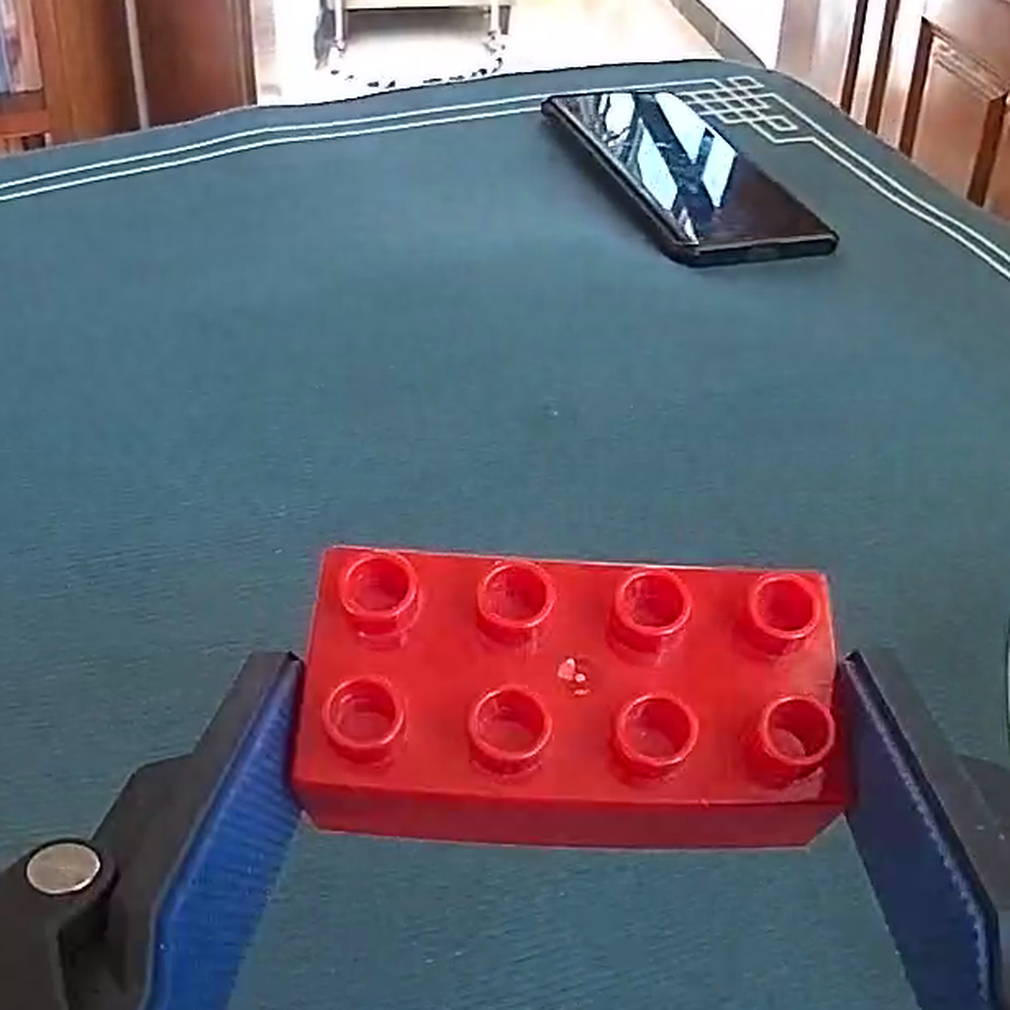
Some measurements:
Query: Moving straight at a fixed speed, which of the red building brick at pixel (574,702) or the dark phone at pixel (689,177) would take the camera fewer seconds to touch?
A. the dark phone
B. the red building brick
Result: B
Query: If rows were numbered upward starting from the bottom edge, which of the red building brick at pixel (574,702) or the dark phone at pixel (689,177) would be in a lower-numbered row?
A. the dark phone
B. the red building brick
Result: B
